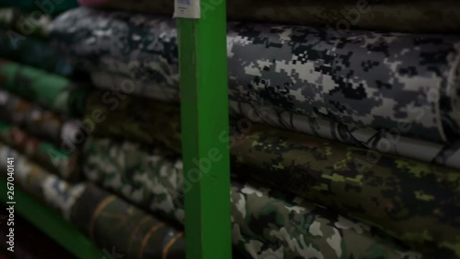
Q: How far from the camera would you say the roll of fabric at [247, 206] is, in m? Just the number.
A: 2.142
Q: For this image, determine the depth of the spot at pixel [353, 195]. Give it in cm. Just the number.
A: 192.5
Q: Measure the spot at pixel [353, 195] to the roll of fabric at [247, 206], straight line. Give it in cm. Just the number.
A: 32.3
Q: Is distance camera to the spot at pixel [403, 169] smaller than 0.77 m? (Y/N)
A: N
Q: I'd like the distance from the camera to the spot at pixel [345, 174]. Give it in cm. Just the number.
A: 194.5
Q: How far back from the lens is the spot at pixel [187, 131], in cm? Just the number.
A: 191.2
